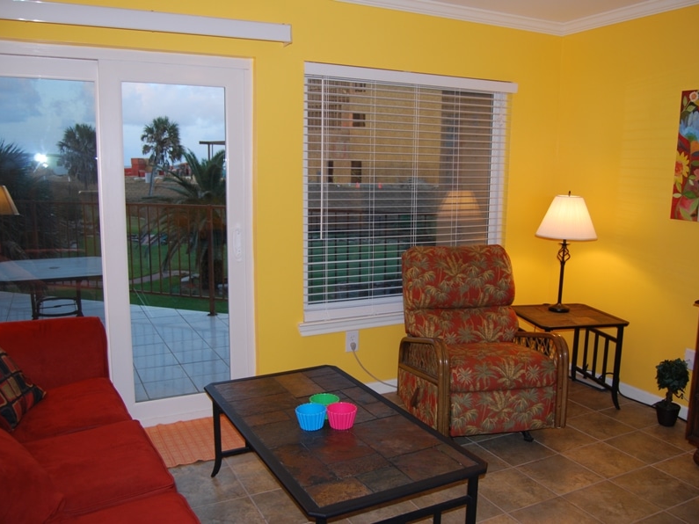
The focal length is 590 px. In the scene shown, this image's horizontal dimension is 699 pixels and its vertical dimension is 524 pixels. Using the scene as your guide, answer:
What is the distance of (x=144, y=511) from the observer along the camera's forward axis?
1.86 m

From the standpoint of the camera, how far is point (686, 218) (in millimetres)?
3534

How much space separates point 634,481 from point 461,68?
2720mm

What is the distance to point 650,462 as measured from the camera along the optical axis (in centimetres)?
312

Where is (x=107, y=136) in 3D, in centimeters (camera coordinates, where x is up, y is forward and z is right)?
(67, 318, -128)

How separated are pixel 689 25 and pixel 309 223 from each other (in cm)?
256

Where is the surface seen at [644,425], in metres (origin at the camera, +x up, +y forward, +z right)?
(-0.99, 3.58, 1.79)

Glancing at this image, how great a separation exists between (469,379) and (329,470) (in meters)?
1.28

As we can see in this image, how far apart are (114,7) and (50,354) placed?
5.69ft

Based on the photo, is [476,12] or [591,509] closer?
[591,509]

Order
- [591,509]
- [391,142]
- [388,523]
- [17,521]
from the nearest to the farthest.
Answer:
[17,521]
[388,523]
[591,509]
[391,142]

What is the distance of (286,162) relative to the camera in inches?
140

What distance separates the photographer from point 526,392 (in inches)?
126

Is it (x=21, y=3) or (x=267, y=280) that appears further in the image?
(x=267, y=280)

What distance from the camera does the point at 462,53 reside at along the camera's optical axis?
399cm

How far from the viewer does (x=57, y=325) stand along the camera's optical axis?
284 cm

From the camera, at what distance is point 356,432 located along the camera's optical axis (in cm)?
233

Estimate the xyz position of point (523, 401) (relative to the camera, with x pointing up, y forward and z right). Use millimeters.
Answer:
(-754, 3197, 942)

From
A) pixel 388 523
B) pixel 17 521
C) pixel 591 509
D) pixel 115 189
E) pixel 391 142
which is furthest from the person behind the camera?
pixel 391 142

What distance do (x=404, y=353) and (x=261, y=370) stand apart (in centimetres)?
89

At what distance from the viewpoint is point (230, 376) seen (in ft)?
12.1

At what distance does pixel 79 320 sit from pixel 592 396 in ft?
10.6
